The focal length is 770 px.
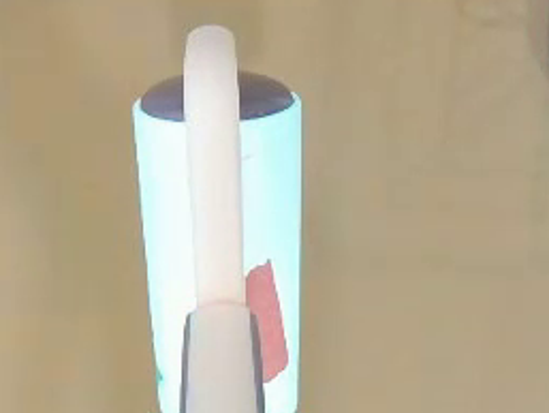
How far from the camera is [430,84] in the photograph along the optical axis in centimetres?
41.7

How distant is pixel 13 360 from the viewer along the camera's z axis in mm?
450

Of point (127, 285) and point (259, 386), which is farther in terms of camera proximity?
point (127, 285)

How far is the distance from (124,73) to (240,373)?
286 mm

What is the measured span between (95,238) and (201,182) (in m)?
0.283

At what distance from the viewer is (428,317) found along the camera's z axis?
0.461 m

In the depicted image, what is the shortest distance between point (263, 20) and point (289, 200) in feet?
0.745

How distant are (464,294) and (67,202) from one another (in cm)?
24.0

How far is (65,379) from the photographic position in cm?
45.6

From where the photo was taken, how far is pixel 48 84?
1.313 feet

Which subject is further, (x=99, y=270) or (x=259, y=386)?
(x=99, y=270)

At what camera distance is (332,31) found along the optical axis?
1.325 feet

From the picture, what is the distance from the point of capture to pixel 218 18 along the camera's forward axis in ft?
1.302

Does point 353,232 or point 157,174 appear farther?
point 353,232

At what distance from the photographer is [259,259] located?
0.188 m

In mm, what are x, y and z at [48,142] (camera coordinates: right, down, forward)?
(-123, -36, 410)

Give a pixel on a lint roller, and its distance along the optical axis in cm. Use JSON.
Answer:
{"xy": [270, 204], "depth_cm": 18.7}

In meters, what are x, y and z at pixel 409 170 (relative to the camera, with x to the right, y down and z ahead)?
(0.076, -0.021, 0.431)
